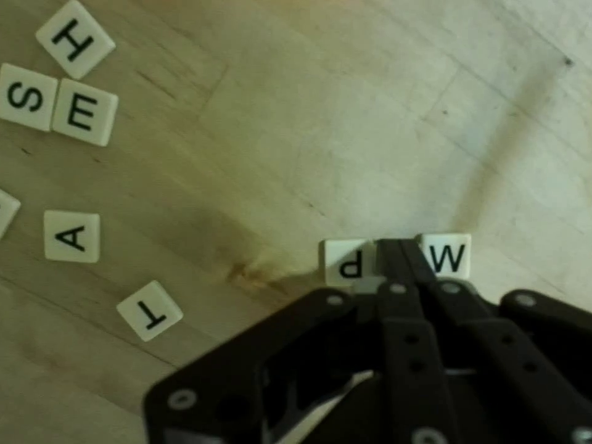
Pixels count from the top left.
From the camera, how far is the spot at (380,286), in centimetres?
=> About 12.9 centimetres
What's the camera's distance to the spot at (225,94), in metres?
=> About 0.163 metres
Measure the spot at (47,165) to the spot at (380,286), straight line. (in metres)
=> About 0.127 metres
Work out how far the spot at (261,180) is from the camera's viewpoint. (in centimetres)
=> About 17.0 centimetres
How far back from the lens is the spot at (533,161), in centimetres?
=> About 16.8 centimetres
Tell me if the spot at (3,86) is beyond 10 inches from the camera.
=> No
